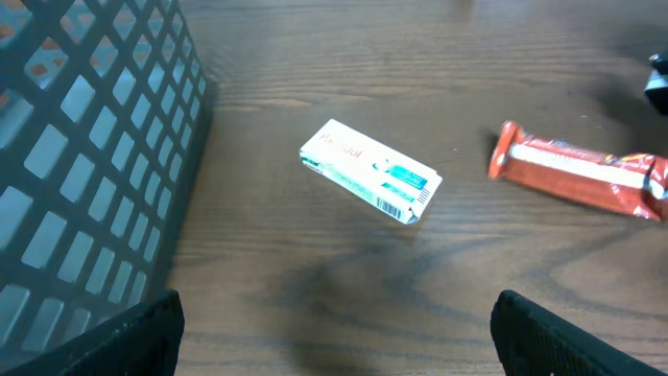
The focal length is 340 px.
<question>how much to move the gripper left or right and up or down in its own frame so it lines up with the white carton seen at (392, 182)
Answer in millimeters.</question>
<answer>right 49 mm, down 55 mm</answer>
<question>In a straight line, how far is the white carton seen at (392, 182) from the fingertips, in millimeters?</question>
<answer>215 mm</answer>
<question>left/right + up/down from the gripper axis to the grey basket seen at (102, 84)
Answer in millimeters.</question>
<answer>left 140 mm, up 40 mm</answer>
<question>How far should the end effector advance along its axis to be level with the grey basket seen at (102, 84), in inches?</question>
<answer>5.3 in</answer>
